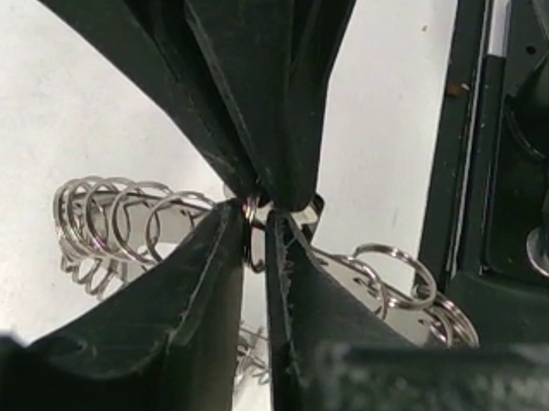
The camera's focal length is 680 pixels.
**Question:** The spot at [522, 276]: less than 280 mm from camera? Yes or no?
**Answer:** no

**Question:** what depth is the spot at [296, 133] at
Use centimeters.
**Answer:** approx. 12.7 cm

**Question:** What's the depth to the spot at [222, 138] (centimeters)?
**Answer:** approx. 13.0 cm

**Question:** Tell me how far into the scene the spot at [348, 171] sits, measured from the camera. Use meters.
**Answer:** approx. 0.387 m

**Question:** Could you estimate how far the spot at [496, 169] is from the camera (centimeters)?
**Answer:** approx. 38.2 cm

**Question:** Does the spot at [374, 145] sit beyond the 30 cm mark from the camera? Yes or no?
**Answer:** yes

